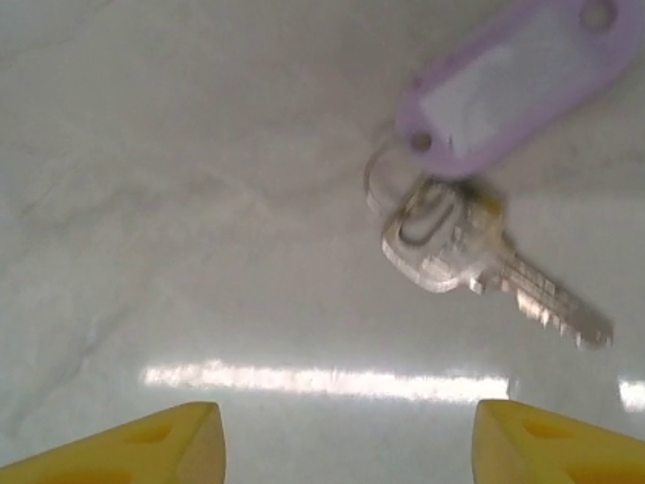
1. Judging from the image, how far is the key near (481, 253) from the surface at (417, 322)? A rough figure will do. Reply in plain English.
2 cm or so.
2. What's nearer the camera in this picture, the surface at (120, 299) or the surface at (575, 320)? Reply in plain English.
That's the surface at (575, 320).
3. From the viewpoint of this shot, is the key near (481, 253) under 6 cm away?
no
4. Let me check the distance from the surface at (80, 80) to the surface at (256, 158). A rough figure will do. Reply in plain English.
4 cm
5. What's the distance to the surface at (80, 80) from the camera position? A rough figure will do. Reply in plain English.
It's 13 cm away.
